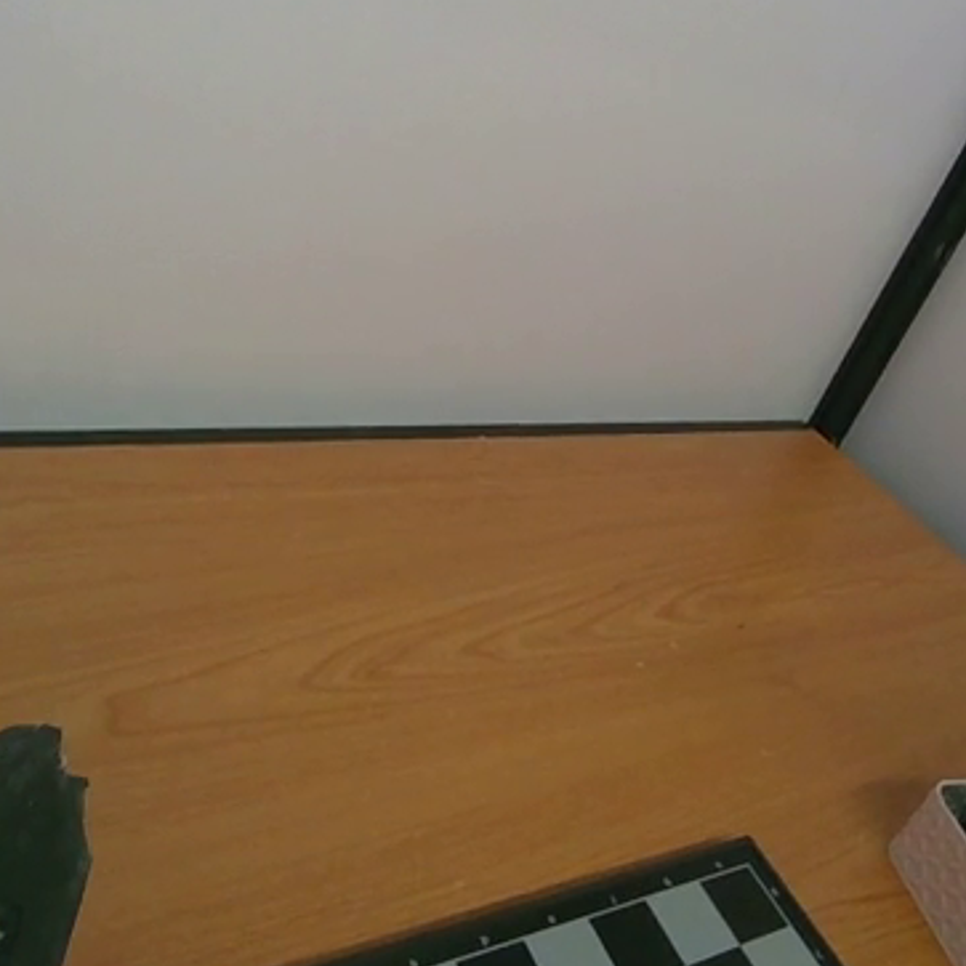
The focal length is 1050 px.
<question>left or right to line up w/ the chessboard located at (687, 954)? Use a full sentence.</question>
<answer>To reach the chessboard, the hand has to go right.</answer>
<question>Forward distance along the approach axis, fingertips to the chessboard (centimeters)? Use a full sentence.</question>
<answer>Along where the gripper points, the separation between its tips and the chessboard is 22.7 cm.</answer>
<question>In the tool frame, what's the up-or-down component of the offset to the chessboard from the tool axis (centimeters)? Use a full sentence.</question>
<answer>Seen from the wrist camera, the chessboard sits off the gripper axis vertically, at 31.1 cm down.</answer>
